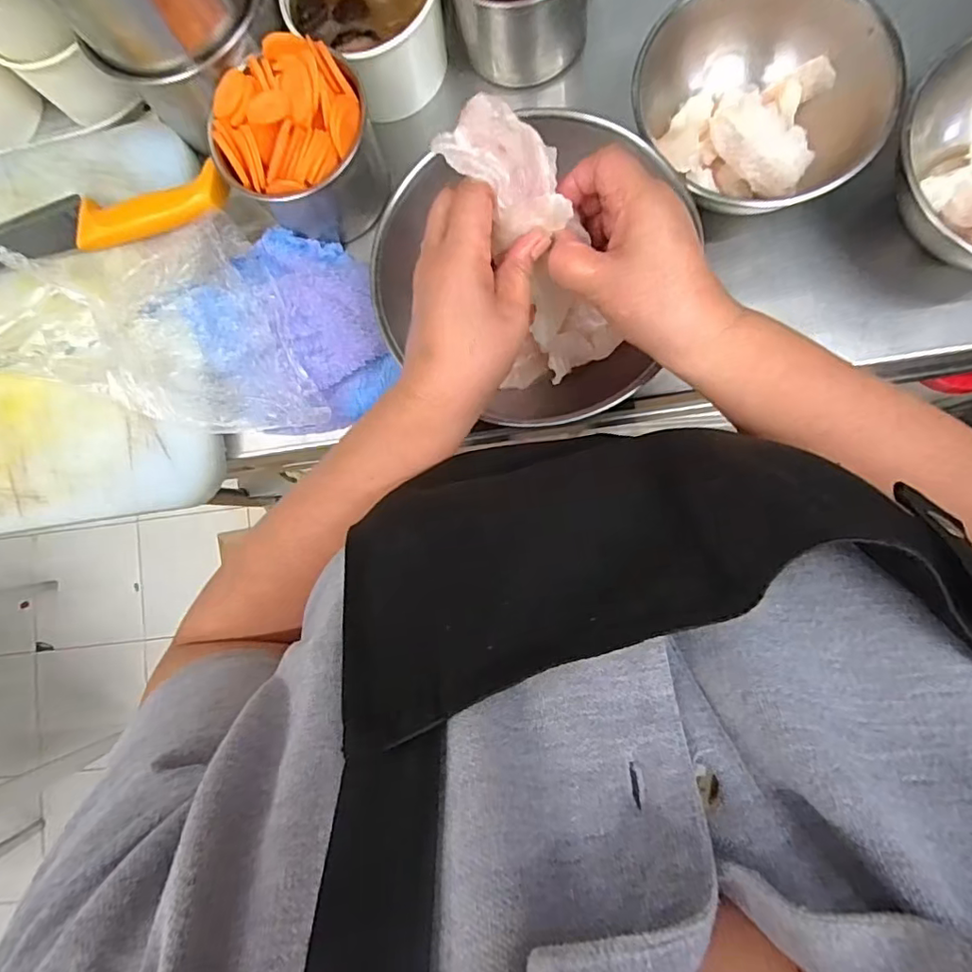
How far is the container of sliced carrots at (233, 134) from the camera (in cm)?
42.7
